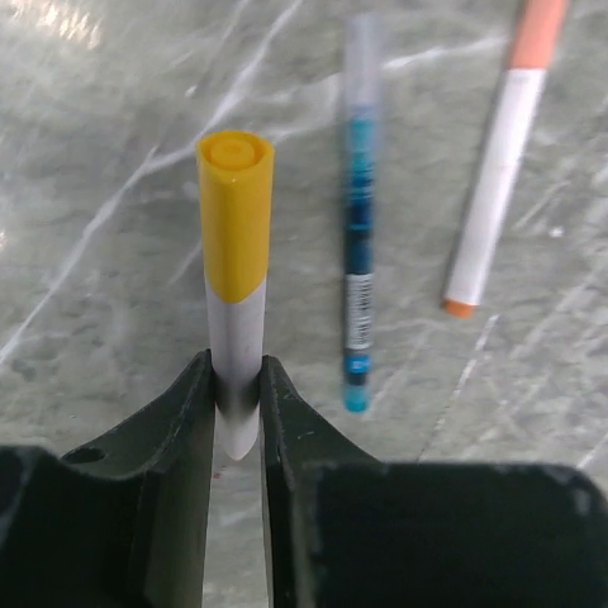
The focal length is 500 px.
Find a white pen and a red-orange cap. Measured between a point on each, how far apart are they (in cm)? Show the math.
White pen: pixel (490, 203), depth ≈ 18.4 cm
Red-orange cap: pixel (537, 32), depth ≈ 16.7 cm
Offset across the image ≈ 5.5 cm
Depth offset = 18.4 − 16.7 = 1.7 cm
Total distance = √(offset across the image² + depth offset²) = √(5.5² + 1.7²) = 5.8 cm
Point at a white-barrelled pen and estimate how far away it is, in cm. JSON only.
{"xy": [234, 332], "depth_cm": 11.4}
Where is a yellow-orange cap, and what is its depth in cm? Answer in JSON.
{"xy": [236, 215], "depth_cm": 8.6}
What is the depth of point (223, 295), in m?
0.104
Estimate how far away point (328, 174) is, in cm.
16.8
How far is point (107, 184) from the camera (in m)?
0.147
